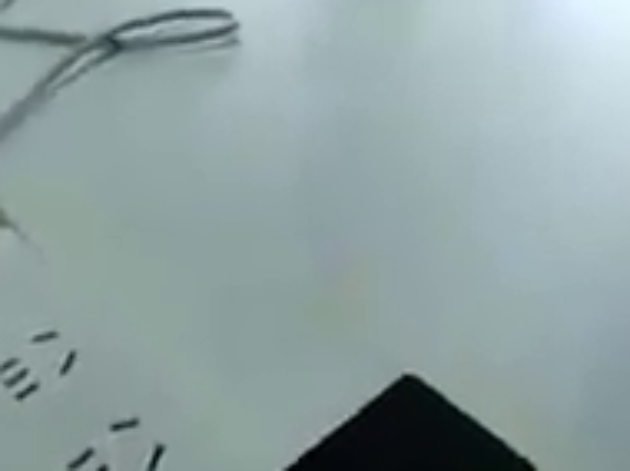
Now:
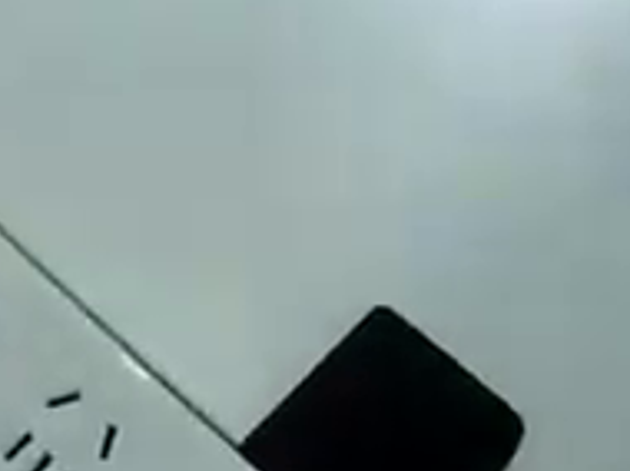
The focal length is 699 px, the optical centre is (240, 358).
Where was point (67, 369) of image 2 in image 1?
[130, 403]
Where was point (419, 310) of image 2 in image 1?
[444, 379]
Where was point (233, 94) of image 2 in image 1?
[296, 211]
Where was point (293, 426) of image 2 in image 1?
[323, 465]
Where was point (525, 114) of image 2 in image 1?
[557, 221]
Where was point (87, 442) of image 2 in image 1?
[138, 458]
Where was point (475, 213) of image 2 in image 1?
[504, 302]
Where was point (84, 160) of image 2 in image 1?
[166, 259]
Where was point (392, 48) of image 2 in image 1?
[439, 172]
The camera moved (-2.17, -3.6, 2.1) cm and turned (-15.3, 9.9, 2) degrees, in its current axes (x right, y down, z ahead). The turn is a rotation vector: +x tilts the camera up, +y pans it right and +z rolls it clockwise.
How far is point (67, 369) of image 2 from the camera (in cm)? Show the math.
In image 1: (130, 403)
Lens distortion: small
Without the rotation = (130, 403) rotated by (15.3, -9.9, -2) degrees = (-4, 218)
Parallax in y = 218 − 369 = -151 px
Pixels from centre = 218 − 358 = -140 px
Depth = (focal length × move down − pixels from centre × move ahead) / parallax = (699 × (-3.6) − (-140) × 2.1) / (-151) = (-2516.4 − (-294)) / (-151) = -2222.4 / (-151) = 14.7 cm
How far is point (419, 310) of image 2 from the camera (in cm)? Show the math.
In image 1: (444, 379)
Lens distortion: small
Without the rotation = (444, 379) rotated by (15.3, -9.9, -2) degrees = (319, 186)
Parallax in y = 186 − 310 = -124 px
Pixels from centre = 186 − 358 = -172 px
Depth = (focal length × move down − pixels from centre × move ahead) / parallax = (699 × (-3.6) − (-172) × 2.1) / (-124) = (-2516.4 − (-361.2)) / (-124) = -2155.2 / (-124) = 17.4 cm
